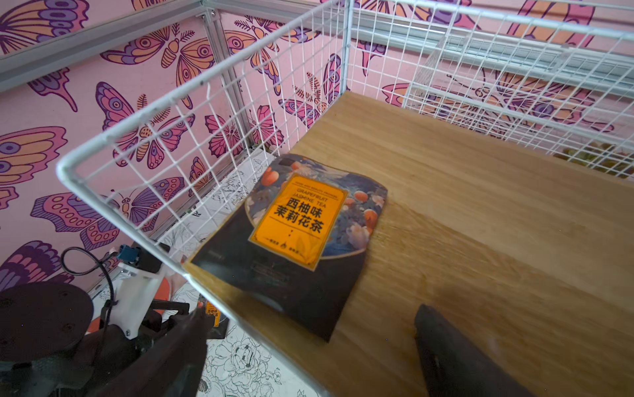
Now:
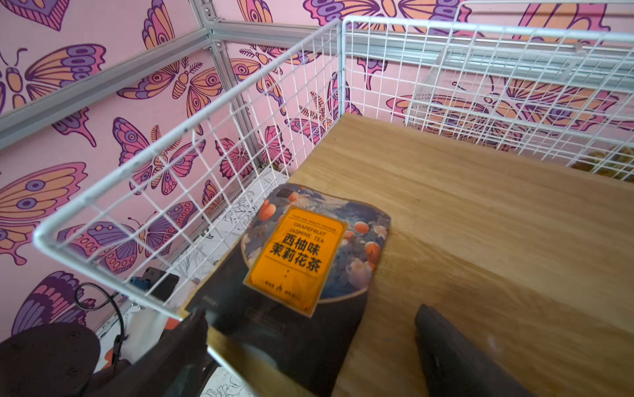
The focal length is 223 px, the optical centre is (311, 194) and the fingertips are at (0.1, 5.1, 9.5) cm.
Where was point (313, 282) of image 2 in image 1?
[316, 241]
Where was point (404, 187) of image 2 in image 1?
[400, 163]
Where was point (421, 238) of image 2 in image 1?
[414, 209]
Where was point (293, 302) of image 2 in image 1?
[297, 257]
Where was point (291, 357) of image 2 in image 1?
[295, 303]
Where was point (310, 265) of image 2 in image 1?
[313, 226]
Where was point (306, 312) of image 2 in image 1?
[309, 266]
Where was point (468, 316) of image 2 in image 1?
[453, 275]
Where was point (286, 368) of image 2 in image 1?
[290, 312]
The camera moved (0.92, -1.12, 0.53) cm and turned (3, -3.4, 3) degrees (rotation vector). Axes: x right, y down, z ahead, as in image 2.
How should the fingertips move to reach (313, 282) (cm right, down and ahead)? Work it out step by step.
In image 1: (316, 241)
Lens distortion: small, but non-square pixels can throw off triangulation
Depth ~ 10.6 cm
Right of the camera ~ 0.1 cm
Down from the camera ~ 3.9 cm
From the fingertips = (right, down, depth) - fingertips = (0.1, 3.9, 10.6) - (0.1, 5.1, 9.5) = (0.0, -1.2, 1.1) cm
Would the fingertips close on that exact spot? maybe
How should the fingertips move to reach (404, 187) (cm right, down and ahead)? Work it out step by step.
In image 1: (400, 163)
Lens distortion: small, but non-square pixels can throw off triangulation
Depth ~ 14.7 cm
Right of the camera = (x - centre x) * depth / focal length = (404 - 311) * 14.7 / 223 = 6.1 cm
Down from the camera = (y - centre y) * depth / focal length = (187 - 194) * 14.7 / 223 = -0.5 cm
From the fingertips = (right, down, depth) - fingertips = (6.1, -0.5, 14.7) - (0.1, 5.1, 9.5) = (6.0, -5.6, 5.2) cm
Would the fingertips close on that exact spot? no
